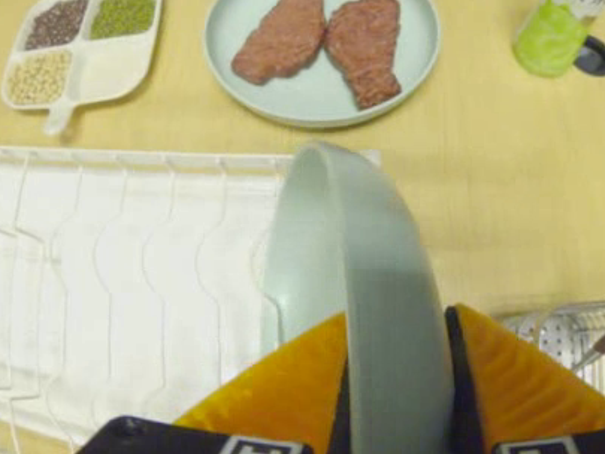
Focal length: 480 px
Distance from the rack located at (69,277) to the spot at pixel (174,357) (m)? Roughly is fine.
~0.11 meters
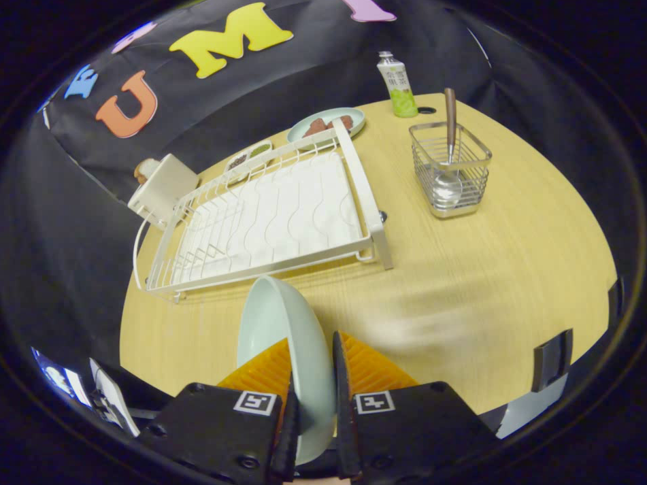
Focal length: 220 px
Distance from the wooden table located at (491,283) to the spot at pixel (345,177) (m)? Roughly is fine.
~0.28 meters
